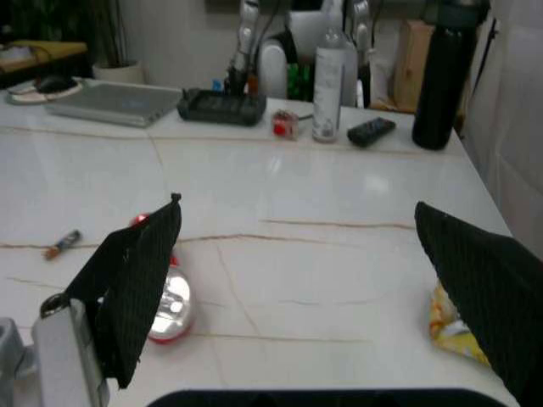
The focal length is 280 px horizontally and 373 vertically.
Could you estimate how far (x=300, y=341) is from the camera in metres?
0.260

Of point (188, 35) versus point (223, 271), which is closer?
point (223, 271)

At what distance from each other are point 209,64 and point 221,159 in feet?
7.411

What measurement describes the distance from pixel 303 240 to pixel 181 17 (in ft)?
8.520

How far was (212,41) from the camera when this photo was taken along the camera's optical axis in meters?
2.455

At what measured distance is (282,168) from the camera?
19.60 inches

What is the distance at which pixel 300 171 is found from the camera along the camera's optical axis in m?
0.487

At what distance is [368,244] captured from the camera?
354mm

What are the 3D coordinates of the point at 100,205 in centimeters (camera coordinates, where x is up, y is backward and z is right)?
(-0.2, -42.1, -25.7)

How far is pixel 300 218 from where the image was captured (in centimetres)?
39.4

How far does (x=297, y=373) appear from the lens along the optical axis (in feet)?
0.785

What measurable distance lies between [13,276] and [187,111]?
411mm

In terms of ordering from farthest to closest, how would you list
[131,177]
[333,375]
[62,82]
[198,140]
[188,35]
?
1. [188,35]
2. [62,82]
3. [198,140]
4. [131,177]
5. [333,375]

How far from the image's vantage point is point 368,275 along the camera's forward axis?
0.317m

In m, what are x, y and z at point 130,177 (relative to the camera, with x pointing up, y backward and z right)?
(0.035, -0.481, -0.241)

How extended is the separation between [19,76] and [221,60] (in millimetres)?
1505

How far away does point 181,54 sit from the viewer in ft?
8.529

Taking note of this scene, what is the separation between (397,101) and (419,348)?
1.896 metres

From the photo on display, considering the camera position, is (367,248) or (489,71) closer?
(367,248)

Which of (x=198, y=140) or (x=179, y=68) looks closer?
(x=198, y=140)

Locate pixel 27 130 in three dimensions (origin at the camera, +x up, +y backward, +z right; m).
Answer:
(0.129, -0.638, -0.561)

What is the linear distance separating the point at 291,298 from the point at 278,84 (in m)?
0.653

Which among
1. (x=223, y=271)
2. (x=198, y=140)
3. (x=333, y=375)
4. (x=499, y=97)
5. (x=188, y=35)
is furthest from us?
(x=188, y=35)
